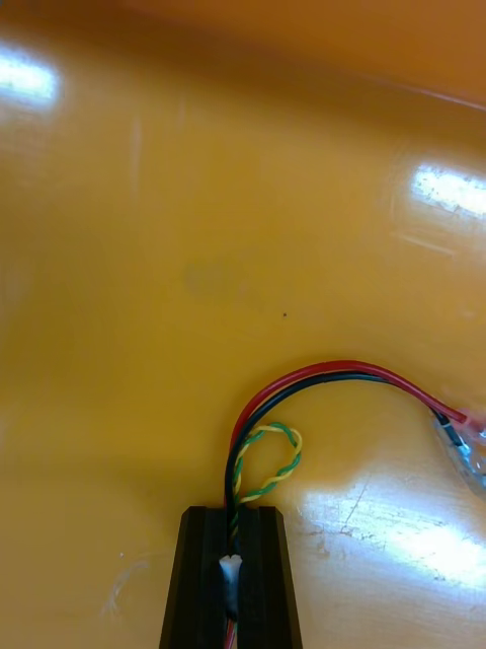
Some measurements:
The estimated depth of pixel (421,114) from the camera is 3.2 in.
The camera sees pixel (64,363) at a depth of 3.7 in.
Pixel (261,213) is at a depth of 3.2 in.
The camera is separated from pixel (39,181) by 3.3 in.
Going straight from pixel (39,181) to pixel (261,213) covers 1.8 in.
